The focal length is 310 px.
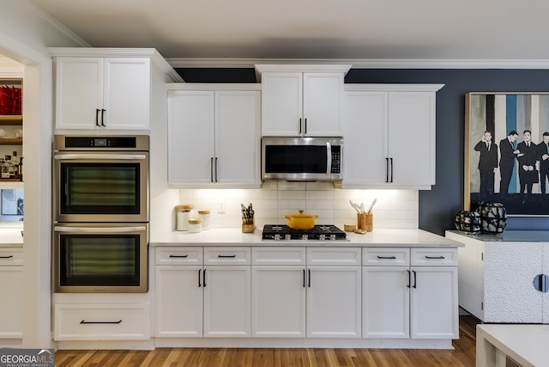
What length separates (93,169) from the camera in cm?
245

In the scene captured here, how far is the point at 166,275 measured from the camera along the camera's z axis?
2.54 metres

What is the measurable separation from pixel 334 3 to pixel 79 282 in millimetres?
2902

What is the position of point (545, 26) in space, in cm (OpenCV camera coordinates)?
(224, -130, 252)

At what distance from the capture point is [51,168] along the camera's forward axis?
2445 mm

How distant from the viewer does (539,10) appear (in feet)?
7.52

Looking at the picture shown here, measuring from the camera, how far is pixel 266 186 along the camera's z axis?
322 cm

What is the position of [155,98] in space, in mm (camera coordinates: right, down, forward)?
(-1016, -726, 2615)

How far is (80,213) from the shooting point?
8.01 feet

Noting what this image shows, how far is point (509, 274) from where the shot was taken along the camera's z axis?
275cm

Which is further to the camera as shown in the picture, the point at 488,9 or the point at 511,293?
the point at 511,293

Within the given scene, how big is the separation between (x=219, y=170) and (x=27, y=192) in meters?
1.49

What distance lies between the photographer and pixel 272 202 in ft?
10.6

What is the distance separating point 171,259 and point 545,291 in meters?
3.33

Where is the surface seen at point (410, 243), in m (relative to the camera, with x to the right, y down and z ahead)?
(1.12, 0.50, 2.53)

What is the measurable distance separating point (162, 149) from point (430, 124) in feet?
8.23

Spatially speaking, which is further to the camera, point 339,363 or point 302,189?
point 302,189

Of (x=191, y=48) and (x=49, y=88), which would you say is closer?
(x=49, y=88)

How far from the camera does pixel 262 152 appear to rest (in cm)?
284

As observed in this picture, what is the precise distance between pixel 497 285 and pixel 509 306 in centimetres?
22

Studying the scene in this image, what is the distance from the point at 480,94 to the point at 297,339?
3045 millimetres
